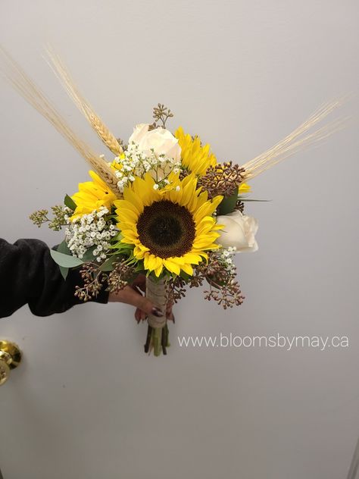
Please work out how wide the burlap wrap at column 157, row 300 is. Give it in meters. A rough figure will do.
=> Looks like 0.03 m.
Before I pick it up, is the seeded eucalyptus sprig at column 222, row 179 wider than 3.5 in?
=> nope
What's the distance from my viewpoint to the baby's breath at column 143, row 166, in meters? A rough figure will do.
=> 0.72 m from the camera.
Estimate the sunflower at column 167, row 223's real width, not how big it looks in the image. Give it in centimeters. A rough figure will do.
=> 13 cm or so.
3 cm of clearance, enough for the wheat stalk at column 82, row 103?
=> yep
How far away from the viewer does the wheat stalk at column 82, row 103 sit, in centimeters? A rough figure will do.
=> Its depth is about 76 cm.
